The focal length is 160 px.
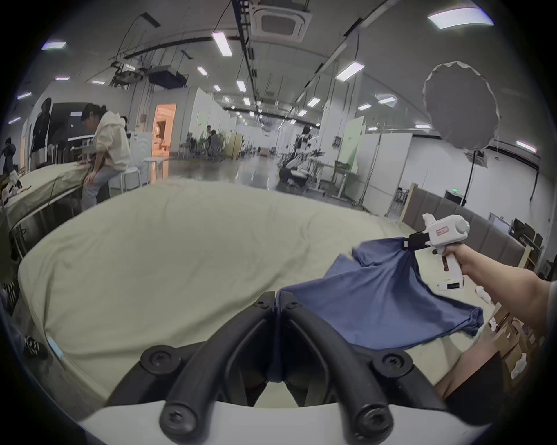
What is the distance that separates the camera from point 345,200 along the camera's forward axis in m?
3.843

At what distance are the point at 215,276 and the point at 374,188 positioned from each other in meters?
3.620

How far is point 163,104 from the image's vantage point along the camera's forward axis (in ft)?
15.509

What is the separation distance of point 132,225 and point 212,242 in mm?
291

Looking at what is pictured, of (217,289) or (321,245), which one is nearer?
(217,289)

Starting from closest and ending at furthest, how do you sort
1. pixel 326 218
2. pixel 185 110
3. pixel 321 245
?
pixel 321 245 → pixel 326 218 → pixel 185 110

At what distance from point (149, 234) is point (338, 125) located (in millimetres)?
6682

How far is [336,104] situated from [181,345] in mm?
7071

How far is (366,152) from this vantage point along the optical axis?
337.8cm

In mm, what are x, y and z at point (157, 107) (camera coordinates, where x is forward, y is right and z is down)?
(4701, -5301, -5086)

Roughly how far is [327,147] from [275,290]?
20.933ft

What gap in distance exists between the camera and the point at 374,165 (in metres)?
3.120

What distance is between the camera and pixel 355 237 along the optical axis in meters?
0.676

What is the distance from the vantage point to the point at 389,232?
86.5cm

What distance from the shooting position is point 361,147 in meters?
3.633

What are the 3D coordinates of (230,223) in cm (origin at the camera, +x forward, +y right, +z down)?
(55.0, -16.6, 0.2)

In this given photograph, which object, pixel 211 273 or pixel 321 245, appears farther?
pixel 321 245

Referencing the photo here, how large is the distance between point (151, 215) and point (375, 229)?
1080 mm

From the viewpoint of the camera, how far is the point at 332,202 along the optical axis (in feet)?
11.273

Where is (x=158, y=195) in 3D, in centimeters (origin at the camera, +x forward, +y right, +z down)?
(64.8, -57.6, -13.1)

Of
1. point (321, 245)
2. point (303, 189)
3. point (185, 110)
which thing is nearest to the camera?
point (321, 245)

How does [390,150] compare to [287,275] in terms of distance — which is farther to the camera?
[390,150]

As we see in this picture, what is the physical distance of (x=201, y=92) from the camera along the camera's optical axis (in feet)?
16.802
